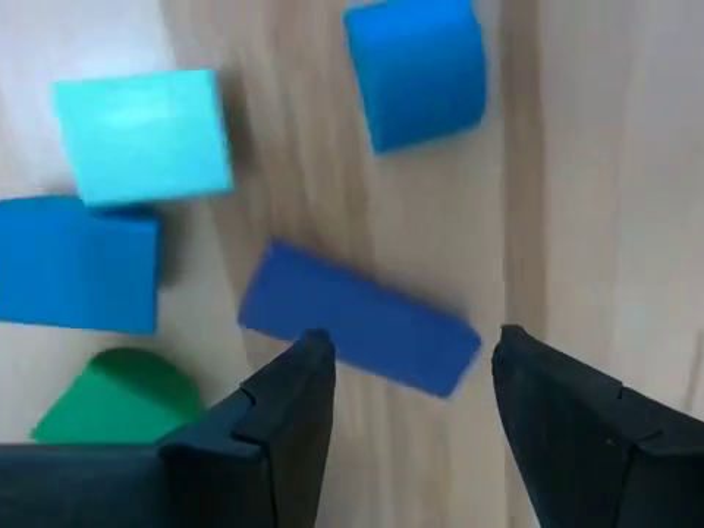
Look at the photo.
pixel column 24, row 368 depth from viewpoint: 0.146 m.
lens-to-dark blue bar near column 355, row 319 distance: 0.147 m.
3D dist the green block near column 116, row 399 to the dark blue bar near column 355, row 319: 0.071 m.
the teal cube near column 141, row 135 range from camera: 0.111 m.
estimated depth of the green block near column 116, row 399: 0.133 m.
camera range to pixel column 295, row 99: 0.130 m.
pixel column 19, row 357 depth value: 0.144 m.
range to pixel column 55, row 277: 0.117 m.
